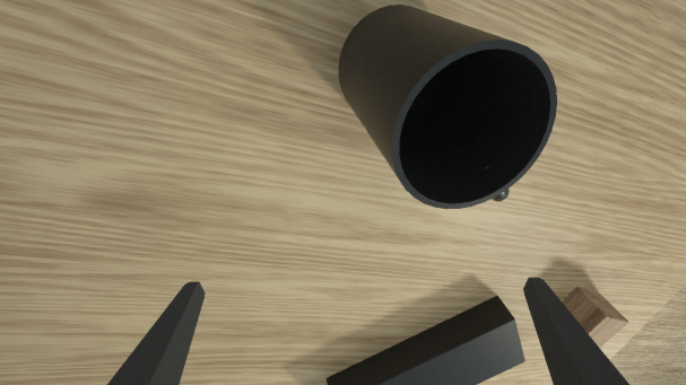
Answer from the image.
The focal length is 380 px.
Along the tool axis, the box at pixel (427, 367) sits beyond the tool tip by 113 mm.
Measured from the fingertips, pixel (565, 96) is 258 mm away.
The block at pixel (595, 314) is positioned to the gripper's right.
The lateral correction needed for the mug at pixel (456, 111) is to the right.
